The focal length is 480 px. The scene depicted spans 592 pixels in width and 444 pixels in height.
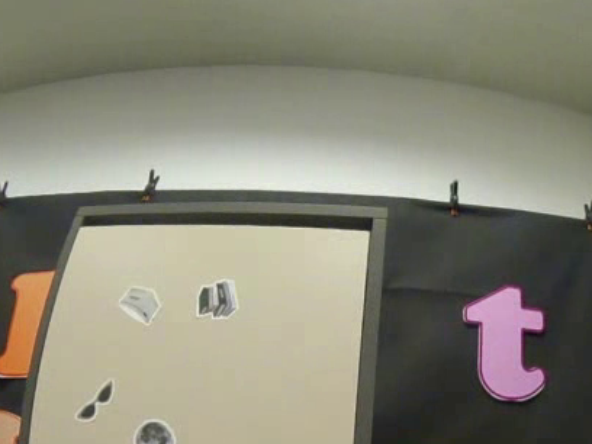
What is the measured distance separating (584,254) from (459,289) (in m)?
0.372

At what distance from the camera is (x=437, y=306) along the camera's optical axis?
40.09 inches

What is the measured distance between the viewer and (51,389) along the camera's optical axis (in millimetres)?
472

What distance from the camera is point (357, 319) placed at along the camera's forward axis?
1.516ft

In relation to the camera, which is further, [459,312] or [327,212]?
[459,312]

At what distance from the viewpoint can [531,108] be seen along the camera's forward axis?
218.8cm

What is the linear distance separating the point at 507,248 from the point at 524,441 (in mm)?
537

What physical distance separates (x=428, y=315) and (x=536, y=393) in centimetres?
32.5

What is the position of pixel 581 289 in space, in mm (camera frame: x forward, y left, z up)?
(979, -696, -154)

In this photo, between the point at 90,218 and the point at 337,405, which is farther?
the point at 90,218

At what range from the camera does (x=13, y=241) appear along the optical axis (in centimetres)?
124.7

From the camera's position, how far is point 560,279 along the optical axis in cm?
100.4

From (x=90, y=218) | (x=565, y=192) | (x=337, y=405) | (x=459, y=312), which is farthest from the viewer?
(x=565, y=192)

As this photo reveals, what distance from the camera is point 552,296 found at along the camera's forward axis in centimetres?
98.4

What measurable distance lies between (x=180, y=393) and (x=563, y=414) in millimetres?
854

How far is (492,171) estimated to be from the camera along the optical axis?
1956 mm

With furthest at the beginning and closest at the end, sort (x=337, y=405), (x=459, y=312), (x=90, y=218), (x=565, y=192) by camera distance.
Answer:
(x=565, y=192), (x=459, y=312), (x=90, y=218), (x=337, y=405)

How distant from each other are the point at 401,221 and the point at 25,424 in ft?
3.201

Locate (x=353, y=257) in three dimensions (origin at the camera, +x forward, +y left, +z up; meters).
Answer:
(0.506, -0.063, -0.044)

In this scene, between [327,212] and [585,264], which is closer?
[327,212]

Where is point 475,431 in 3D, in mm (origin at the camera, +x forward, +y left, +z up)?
(844, -382, -501)

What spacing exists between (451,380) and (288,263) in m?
0.630

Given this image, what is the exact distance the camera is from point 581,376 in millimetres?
857
